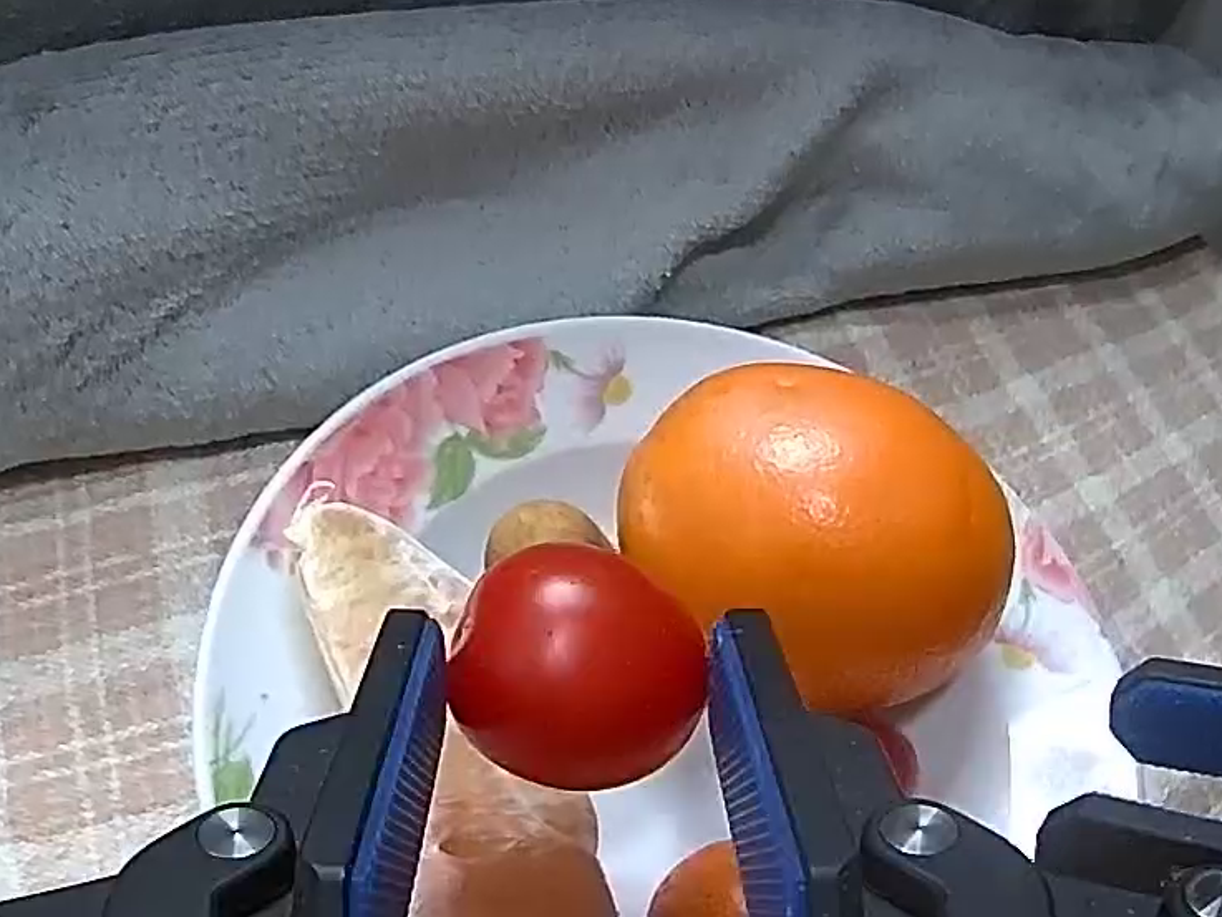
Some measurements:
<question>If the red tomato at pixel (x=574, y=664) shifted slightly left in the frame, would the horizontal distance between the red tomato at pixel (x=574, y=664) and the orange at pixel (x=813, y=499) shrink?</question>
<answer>No.</answer>
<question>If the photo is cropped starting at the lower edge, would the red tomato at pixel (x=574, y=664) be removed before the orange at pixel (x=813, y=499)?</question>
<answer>Yes.</answer>
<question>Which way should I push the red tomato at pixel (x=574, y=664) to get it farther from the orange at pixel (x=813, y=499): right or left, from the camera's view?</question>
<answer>Left.</answer>
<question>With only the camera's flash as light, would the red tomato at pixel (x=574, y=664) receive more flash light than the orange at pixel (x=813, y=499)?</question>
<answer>Yes.</answer>
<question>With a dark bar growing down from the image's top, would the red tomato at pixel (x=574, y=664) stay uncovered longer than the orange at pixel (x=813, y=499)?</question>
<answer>Yes.</answer>
